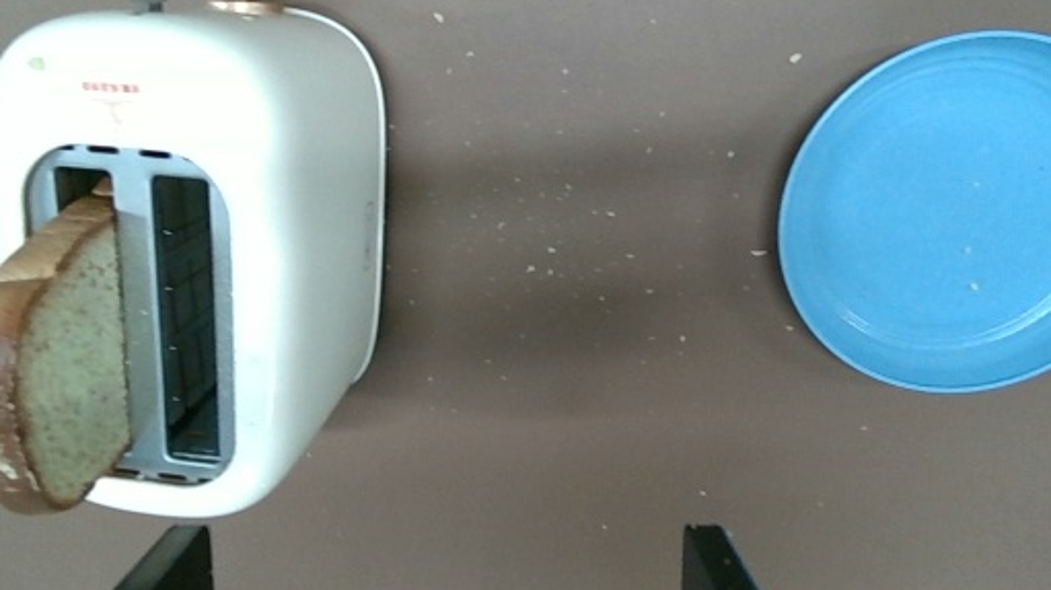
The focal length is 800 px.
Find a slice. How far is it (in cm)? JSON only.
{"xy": [44, 381], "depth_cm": 28.2}
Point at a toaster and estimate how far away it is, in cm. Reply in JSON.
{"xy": [231, 118], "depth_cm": 30.6}
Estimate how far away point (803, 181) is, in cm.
43.5
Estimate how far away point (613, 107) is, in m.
0.449
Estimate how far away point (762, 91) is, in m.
0.438
